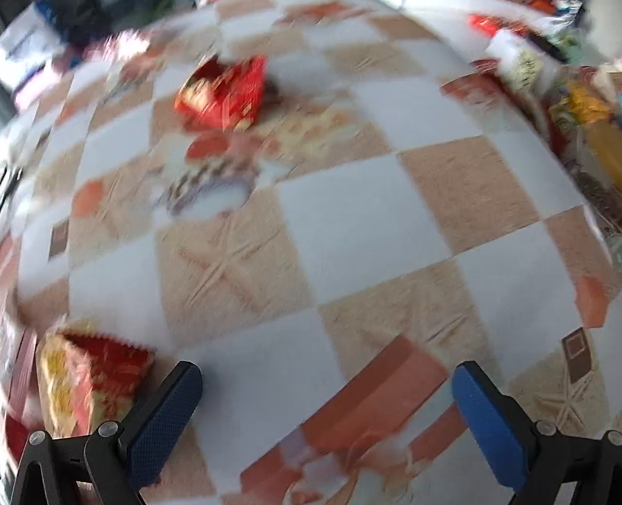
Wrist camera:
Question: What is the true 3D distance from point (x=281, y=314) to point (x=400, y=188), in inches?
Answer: 3.6

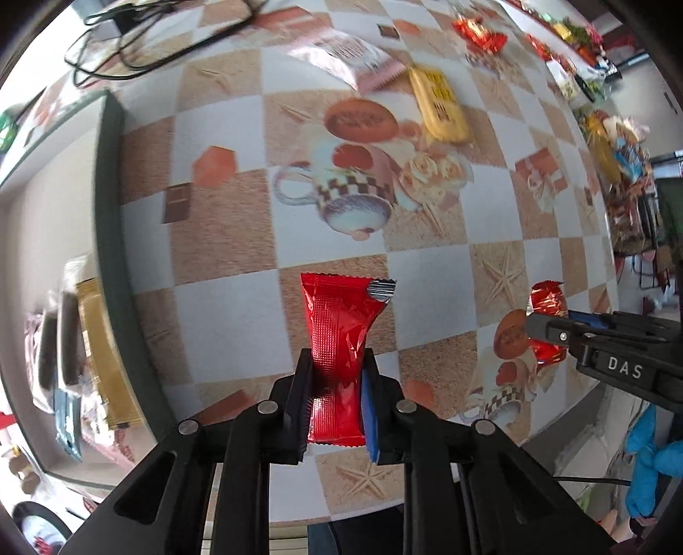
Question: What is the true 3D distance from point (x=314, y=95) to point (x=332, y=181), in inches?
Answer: 2.8

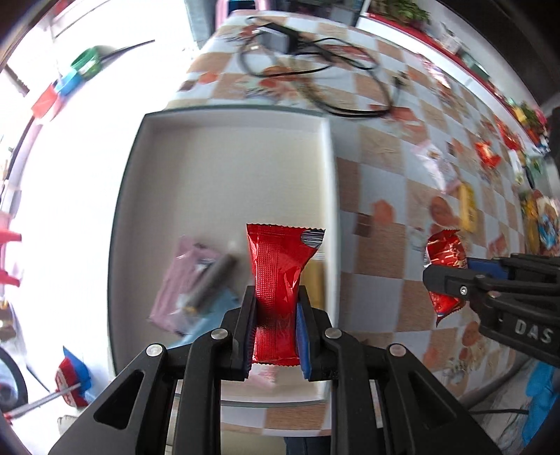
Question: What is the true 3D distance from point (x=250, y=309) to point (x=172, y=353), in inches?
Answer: 1.6

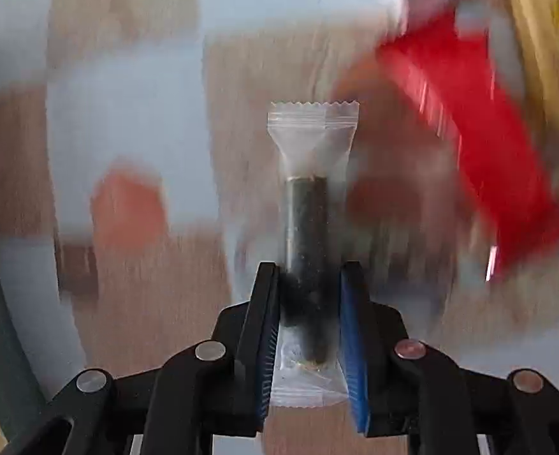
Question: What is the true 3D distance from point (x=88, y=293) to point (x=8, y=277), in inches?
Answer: 1.9

